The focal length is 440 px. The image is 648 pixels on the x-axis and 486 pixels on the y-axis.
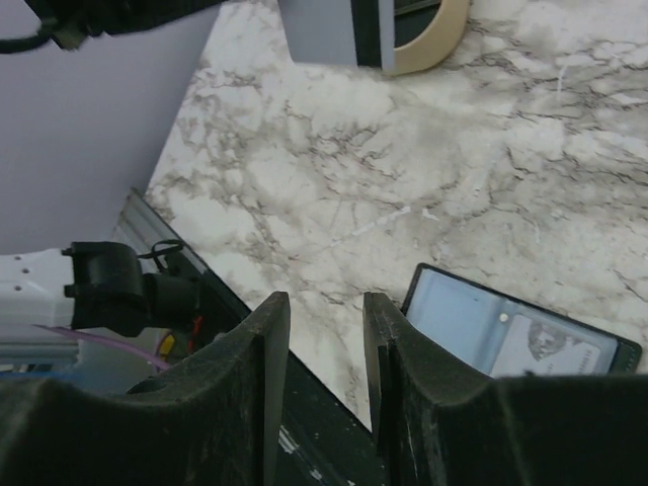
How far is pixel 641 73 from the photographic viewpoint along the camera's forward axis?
26.4cm

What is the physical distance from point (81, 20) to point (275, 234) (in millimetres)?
296

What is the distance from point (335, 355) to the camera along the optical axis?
0.389 meters

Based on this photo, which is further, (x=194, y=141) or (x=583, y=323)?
(x=194, y=141)

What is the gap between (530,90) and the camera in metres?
0.312

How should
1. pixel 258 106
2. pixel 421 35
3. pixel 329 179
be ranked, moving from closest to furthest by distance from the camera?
pixel 421 35 < pixel 329 179 < pixel 258 106

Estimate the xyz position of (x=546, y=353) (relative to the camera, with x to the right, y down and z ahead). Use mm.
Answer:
(138, 68, 262)

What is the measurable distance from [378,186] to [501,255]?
131 millimetres

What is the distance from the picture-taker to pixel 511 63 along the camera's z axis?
326 mm

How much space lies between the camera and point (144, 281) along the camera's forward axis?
1.603 ft

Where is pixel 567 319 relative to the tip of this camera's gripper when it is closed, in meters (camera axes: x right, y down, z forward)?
(0.151, 0.028, 0.115)

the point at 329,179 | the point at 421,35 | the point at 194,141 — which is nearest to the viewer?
the point at 421,35

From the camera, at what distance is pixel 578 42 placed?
0.967ft

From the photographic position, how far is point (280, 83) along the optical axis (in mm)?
519

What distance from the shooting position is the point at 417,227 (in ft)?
1.169

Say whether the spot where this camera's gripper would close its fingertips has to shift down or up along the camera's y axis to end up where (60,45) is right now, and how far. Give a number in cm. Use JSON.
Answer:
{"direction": "up", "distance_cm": 10.5}

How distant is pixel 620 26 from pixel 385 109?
188 mm

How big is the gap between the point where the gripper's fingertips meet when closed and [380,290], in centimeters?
22.7

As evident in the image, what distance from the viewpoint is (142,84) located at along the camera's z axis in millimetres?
674

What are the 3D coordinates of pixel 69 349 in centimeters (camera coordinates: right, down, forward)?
(-41.0, 17.3, 72.5)

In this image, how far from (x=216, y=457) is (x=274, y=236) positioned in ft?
1.361

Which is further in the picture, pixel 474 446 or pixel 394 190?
pixel 394 190

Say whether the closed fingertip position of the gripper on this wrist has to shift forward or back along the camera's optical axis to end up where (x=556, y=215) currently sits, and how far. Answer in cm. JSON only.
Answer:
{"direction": "forward", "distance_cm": 13.5}

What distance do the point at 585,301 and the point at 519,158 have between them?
0.109m

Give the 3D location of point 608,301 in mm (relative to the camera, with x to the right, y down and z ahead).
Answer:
(172, 35, 254)

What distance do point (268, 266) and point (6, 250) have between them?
452 mm

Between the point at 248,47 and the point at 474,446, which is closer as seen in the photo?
the point at 474,446
